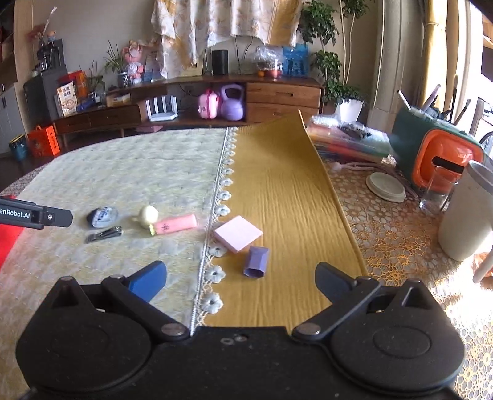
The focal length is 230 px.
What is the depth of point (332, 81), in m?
1.305
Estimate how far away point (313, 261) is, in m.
0.247
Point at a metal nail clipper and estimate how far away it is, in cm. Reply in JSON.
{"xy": [104, 234], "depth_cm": 27.0}
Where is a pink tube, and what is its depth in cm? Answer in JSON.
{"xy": [176, 225], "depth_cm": 27.5}
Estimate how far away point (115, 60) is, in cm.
146.9
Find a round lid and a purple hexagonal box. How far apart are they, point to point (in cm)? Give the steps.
Round lid: at (385, 186), depth ≈ 35.5 cm
Purple hexagonal box: at (256, 262), depth ≈ 22.7 cm
Gap in the image plane ≈ 26.1 cm
Depth gap = 35.5 − 22.7 = 12.8 cm
Straight-line distance = √(gap in the image plane² + depth gap²) = √(26.1² + 12.8²) = 29.1 cm
